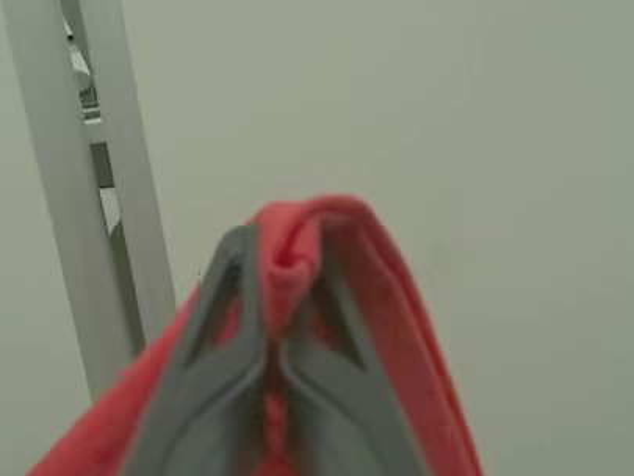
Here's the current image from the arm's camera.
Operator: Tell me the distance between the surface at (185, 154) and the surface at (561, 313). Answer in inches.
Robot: 11.3 inches.
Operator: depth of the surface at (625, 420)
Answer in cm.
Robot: 57.6 centimetres.
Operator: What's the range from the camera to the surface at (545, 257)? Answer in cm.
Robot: 54.9 centimetres.
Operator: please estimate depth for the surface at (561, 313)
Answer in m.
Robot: 0.560 metres.
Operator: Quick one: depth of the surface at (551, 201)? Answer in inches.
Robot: 21.1 inches.
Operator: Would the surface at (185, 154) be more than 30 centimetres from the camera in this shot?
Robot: Yes.
